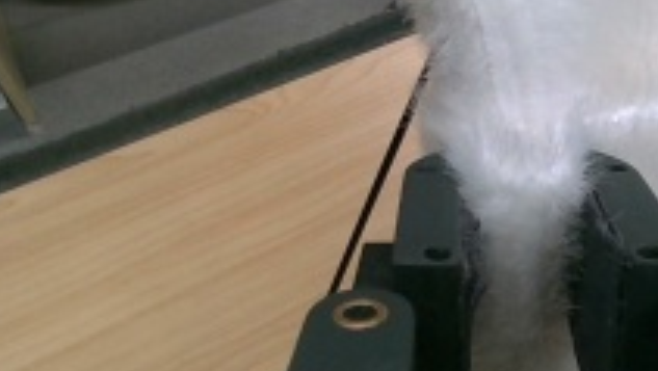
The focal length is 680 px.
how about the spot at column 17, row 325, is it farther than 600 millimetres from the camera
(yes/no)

No

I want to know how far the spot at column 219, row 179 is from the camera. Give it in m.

About 0.443 metres

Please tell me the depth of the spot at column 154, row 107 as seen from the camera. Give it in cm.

About 147.9 centimetres

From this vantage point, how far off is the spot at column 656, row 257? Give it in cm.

About 7.2 centimetres

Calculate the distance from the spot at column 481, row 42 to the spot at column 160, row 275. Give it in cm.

About 33.4 centimetres

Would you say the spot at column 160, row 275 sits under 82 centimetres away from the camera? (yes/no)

Yes

